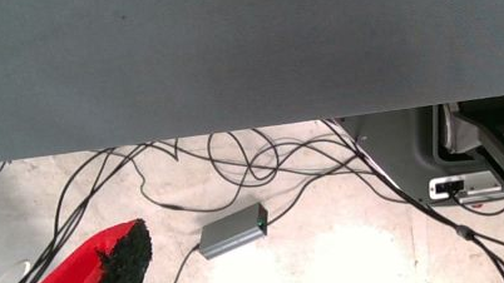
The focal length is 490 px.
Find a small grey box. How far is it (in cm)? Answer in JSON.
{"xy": [243, 226], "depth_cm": 138.9}
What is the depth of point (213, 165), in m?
1.342
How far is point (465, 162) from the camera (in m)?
0.957
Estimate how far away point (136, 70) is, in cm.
20.5
